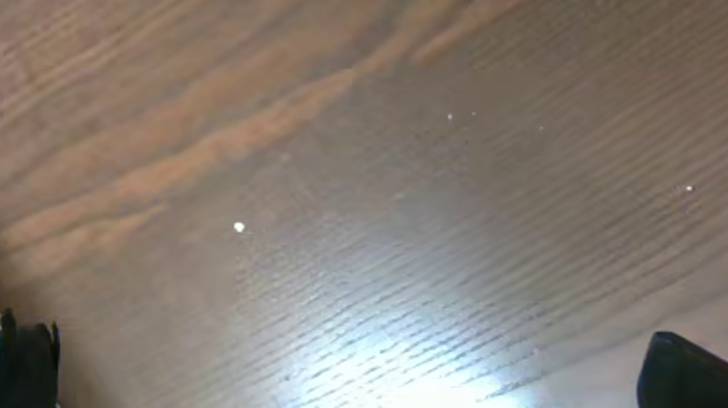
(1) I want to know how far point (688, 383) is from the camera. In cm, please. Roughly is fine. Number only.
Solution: 9
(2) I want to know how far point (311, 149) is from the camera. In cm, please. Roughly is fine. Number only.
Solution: 28
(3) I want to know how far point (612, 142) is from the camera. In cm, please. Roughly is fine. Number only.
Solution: 27
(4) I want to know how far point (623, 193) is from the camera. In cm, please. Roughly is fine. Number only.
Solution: 28
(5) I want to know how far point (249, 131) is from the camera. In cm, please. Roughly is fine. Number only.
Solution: 28
